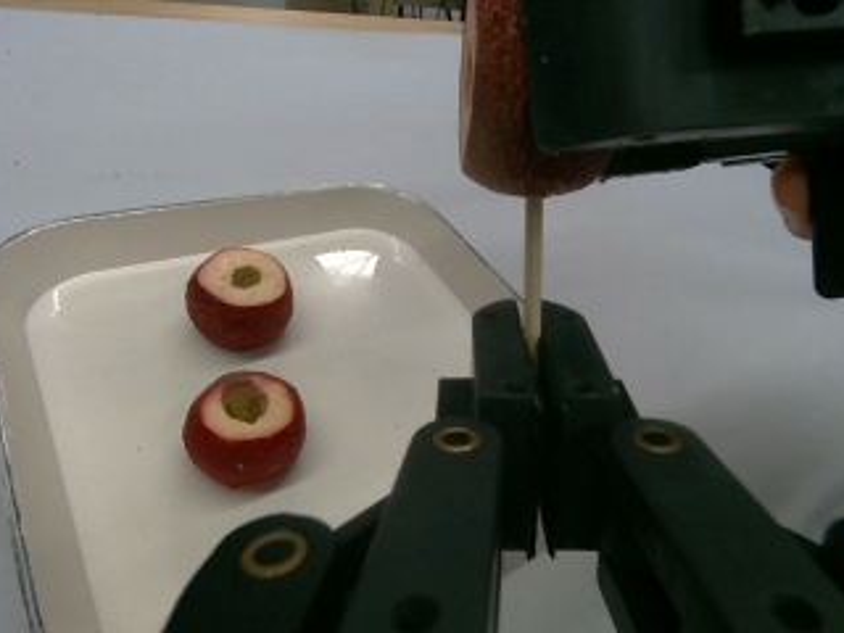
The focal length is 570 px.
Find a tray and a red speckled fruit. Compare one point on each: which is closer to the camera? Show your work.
Tray: at (101, 362), depth ≈ 16.3 cm
Red speckled fruit: at (243, 423), depth ≈ 13.9 cm
Depths: 13.9 < 16.3
Answer: red speckled fruit
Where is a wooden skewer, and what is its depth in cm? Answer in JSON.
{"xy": [536, 257], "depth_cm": 9.0}
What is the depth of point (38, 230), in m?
0.17
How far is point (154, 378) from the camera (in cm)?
16.3
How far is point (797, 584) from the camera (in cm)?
4.8
